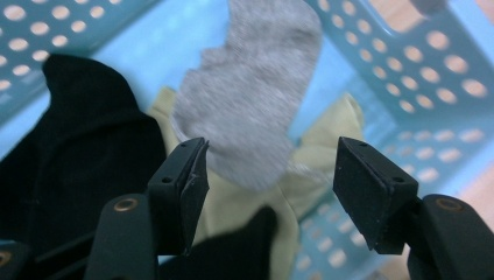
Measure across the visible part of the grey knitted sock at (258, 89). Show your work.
Physical size: about 8.1 cm
Edges: (189, 70), (301, 101)
Apparent size = sqrt((301 - 189)^2 + (101 - 70)^2) = 116 px
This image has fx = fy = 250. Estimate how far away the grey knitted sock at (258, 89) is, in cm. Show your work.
Distance from the camera = focal length * physical size / apparent size = 250 * 8.1 / 116 = 17.5 cm
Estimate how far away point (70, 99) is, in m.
0.166
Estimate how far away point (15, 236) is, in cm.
15.2
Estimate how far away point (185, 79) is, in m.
0.159
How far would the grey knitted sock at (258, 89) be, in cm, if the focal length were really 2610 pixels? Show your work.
Distance from the camera = focal length * physical size / apparent size = 2610 * 8.1 / 116 = 182.2 cm
